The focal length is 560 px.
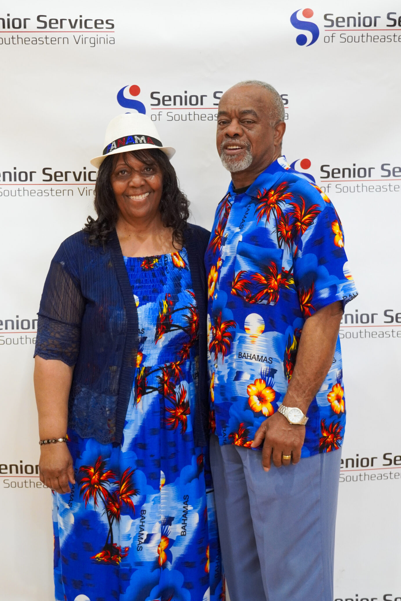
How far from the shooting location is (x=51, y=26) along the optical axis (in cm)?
211

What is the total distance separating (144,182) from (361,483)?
1498 mm

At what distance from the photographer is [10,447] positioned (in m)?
2.23

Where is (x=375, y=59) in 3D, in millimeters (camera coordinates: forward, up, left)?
(2172, 931, -674)

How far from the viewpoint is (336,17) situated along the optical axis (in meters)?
2.15

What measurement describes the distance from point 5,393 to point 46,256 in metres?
0.58

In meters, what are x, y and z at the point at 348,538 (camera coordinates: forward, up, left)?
(2.30, -0.98, -0.61)

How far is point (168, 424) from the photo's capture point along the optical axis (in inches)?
67.8

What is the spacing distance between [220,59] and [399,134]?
0.76 metres

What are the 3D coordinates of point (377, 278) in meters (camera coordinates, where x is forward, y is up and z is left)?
(2.24, 0.09, -0.71)

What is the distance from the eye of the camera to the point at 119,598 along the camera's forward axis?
176 centimetres

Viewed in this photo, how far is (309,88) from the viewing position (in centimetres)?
217

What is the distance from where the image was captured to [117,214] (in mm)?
1830

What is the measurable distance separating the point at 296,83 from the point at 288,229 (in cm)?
90

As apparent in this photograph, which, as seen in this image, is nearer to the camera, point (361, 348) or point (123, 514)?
point (123, 514)

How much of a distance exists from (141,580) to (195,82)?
177cm

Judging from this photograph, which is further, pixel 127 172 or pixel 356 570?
pixel 356 570

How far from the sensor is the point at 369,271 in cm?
224

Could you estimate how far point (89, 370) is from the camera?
175cm

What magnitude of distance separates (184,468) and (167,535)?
0.23m

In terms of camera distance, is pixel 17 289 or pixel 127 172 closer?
pixel 127 172
